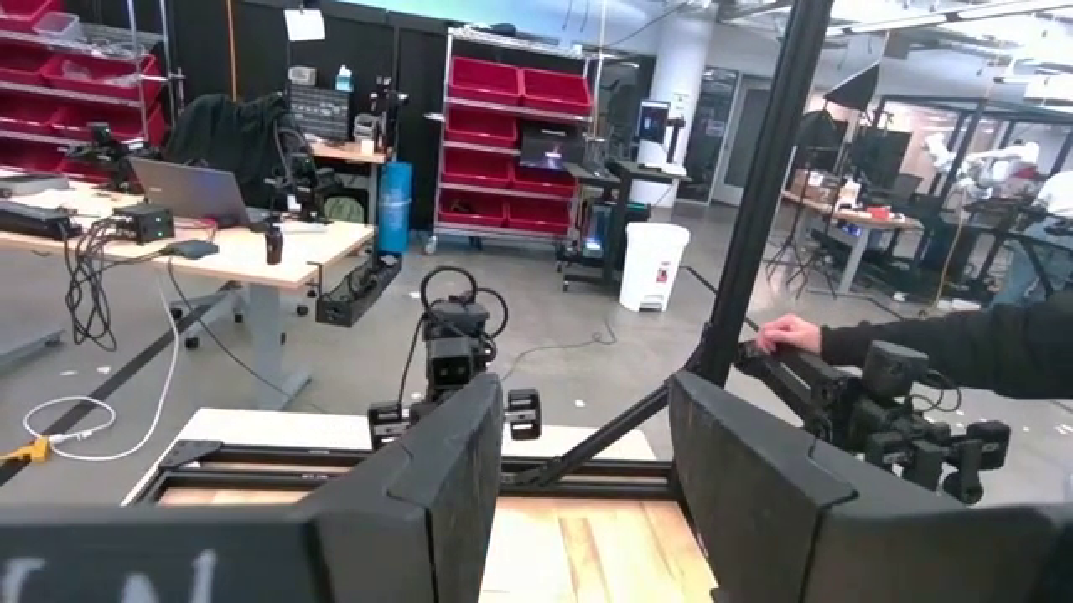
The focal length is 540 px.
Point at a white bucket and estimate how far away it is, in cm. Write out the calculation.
Position in the image: (658, 242)
Endpoints: (650, 309), (659, 224)
Apparent size = √((659 - 650)² + (309 - 224)²) = 85 px
Actual size ≈ 63.5 cm
Depth = focal length × actual size / apparent size = 540 × 63.5 / 85 = 403.4 cm
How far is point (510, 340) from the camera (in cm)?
334.5
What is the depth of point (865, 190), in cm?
502.1
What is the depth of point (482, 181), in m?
4.629
